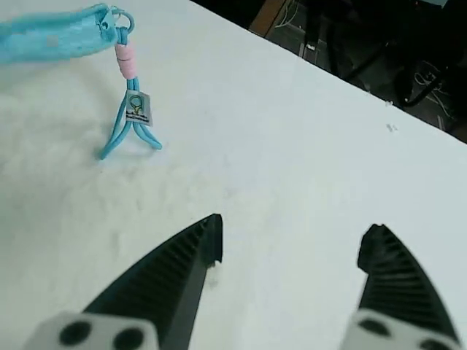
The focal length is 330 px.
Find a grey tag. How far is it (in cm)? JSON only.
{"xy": [139, 103], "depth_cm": 31.4}
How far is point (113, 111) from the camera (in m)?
0.357
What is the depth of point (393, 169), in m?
0.493
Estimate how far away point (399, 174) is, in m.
0.492
